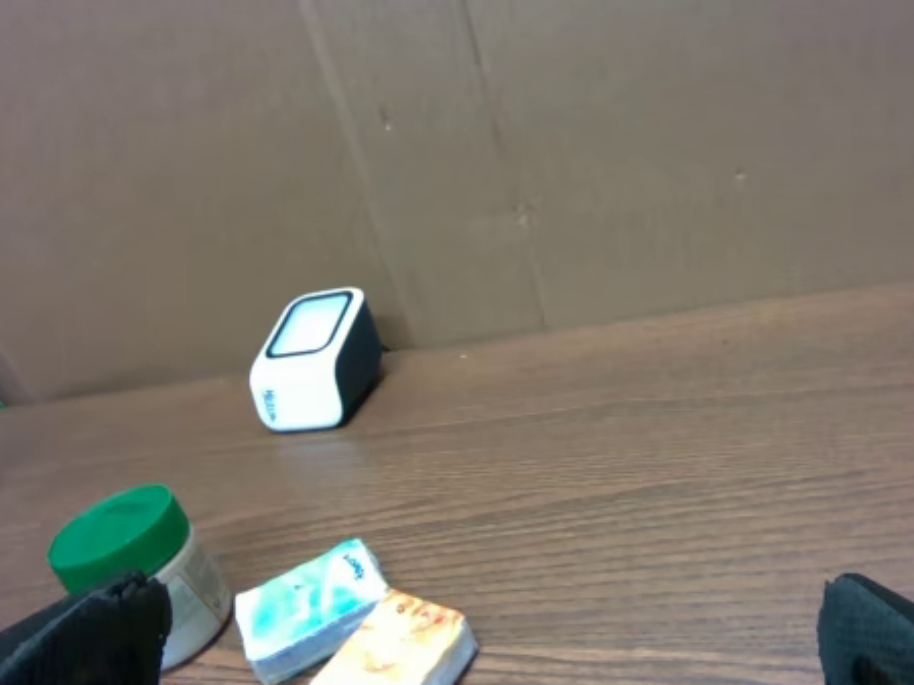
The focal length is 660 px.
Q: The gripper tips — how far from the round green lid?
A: 32.1 centimeters
